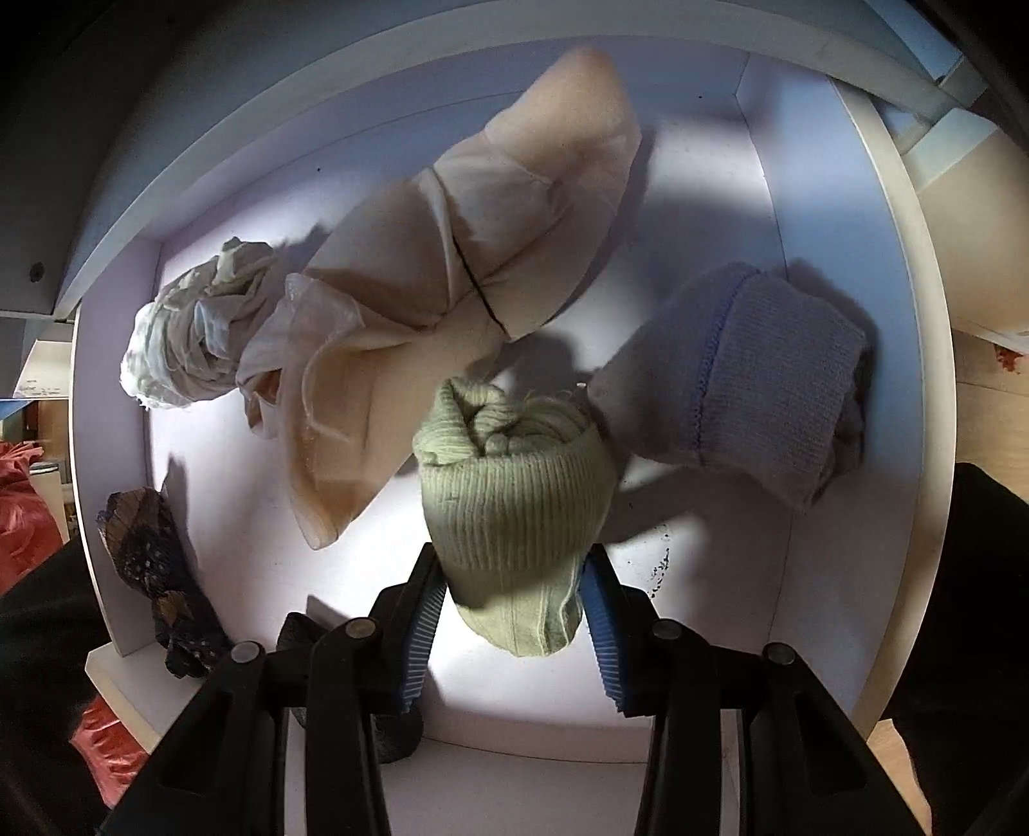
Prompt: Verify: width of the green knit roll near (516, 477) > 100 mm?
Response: No

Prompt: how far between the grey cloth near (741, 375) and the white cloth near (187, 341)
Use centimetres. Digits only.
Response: 20.8

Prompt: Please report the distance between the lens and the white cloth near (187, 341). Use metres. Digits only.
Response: 0.124

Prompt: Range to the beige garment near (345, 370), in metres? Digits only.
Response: 0.108

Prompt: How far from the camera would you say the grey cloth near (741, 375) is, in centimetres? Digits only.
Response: 9.4

